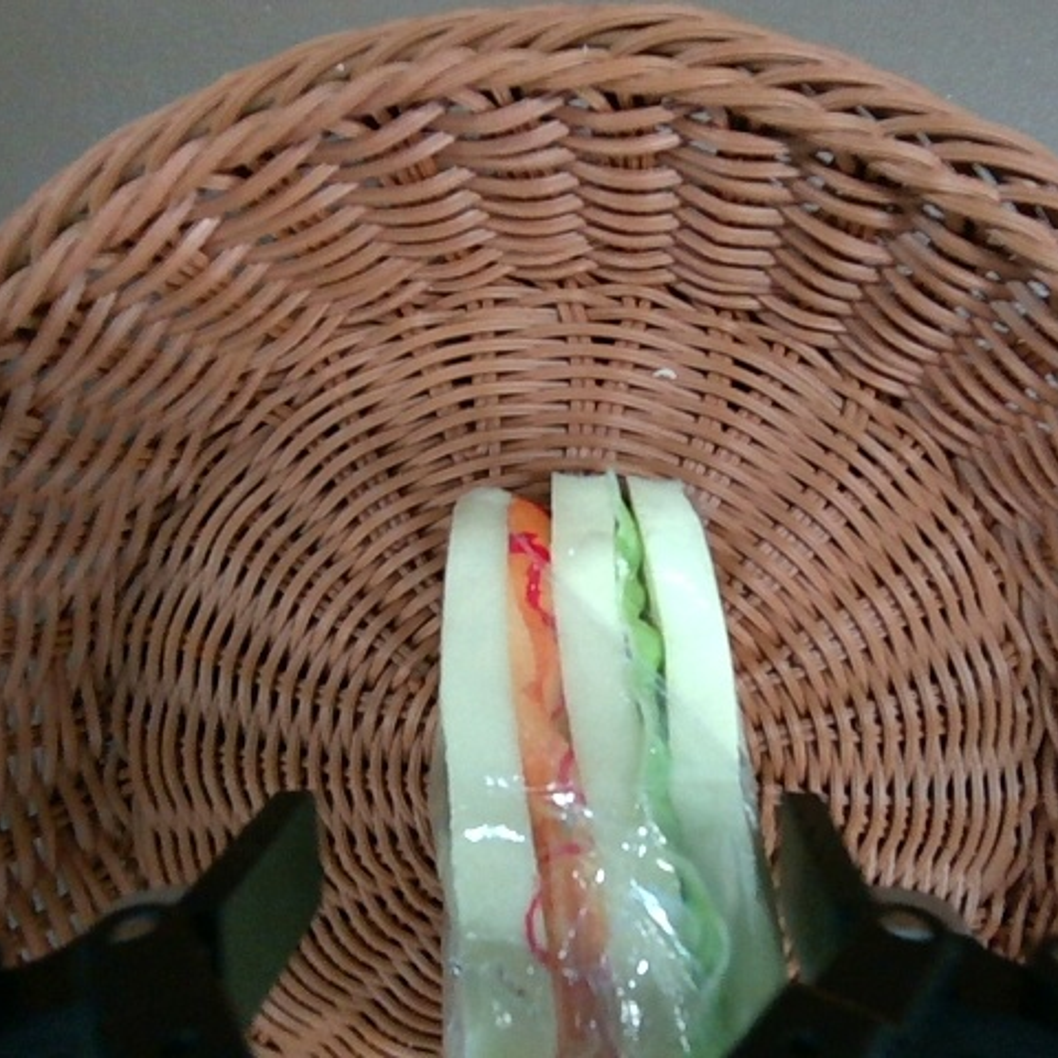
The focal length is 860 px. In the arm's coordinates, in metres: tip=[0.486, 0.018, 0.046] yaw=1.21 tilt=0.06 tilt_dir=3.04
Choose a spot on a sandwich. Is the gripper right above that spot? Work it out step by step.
Sandwich: pixel (609, 924)
Spot straight below the gripper: (555, 814)
Gap right in the picture ≈ 0.011 m
Gap up in the picture ≈ 0.001 m
Picture right, in the arm's axes = (cos(yaw), sin(yaw)) = (cos(1.21), sin(1.21)) = (0.353, 0.936)
Picture up, in the arm's axes = (-sin(yaw), cos(yaw)) = (-0.936, 0.353)
Move = gap right · picture right + gap up · picture up = 0.011 · (0.353, 0.936) + 0.001 · (-0.936, 0.353) = (0.003, 0.011) m
New position = tip + move = (0.486, 0.018) + (0.003, 0.011) = (0.489, 0.029) m
Distance to move = √(0.003² + 0.011²) = 0.011 m
Lined up (within 0.02 m)? 0.011 < 0.02, so yes
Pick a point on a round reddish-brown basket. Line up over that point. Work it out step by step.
Round reddish-brown basket: pixel (415, 263)
Spot straight below the gripper: (555, 814)
Gap right in the picture ≈ -0.028 m
Gap up in the picture ≈ 0.107 m
Picture right, in the arm's axes = (cos(yaw), sin(yaw)) = (cos(1.21), sin(1.21)) = (0.353, 0.936)
Picture up, in the arm's axes = (-sin(yaw), cos(yaw)) = (-0.936, 0.353)
Move = gap right · picture right + gap up · picture up = -0.028 · (0.353, 0.936) + 0.107 · (-0.936, 0.353) = (-0.110, 0.012) m
New position = tip + move = (0.486, 0.018) + (-0.110, 0.012) = (0.376, 0.030) m
Distance to move = √((-0.110)² + 0.012²) = 0.111 m
Already lined up (within 0.02 m)? 0.111 ≥ 0.02, so no
